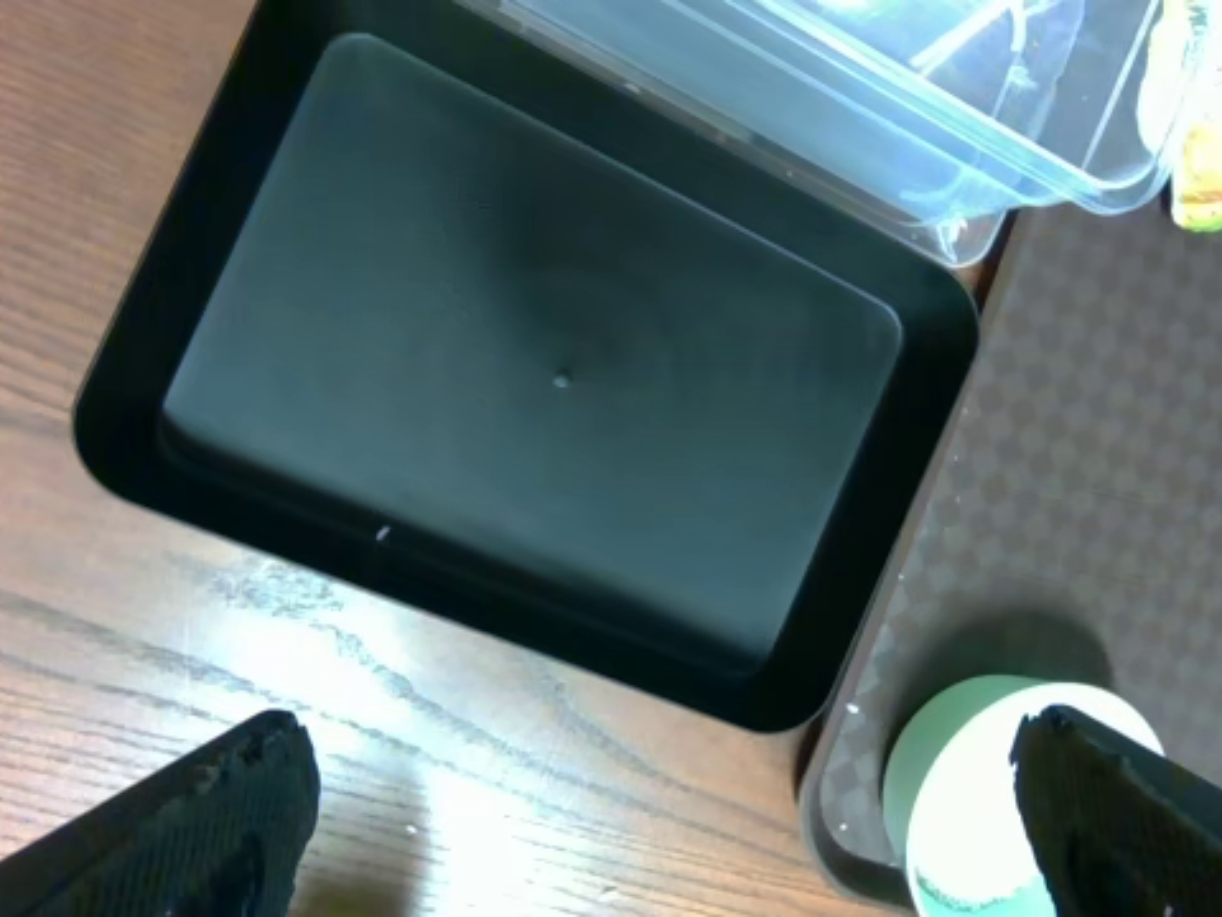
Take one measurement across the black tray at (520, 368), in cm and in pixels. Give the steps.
Actual size ≈ 28.8 cm
Edge pixels: (171, 201), (902, 512)
Size in pixels = √((902 - 171)² + (512 - 201)²) = 794 px
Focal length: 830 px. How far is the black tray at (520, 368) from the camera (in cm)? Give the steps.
Depth = focal length × actual size / size in pixels = 830 × 28.8 / 794 = 30.1 cm
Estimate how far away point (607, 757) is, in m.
0.334
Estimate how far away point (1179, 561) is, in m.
0.385
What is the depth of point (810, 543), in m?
0.345
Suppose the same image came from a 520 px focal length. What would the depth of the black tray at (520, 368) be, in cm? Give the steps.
Depth = focal length × actual size / size in pixels = 520 × 28.8 / 794 = 18.9 cm
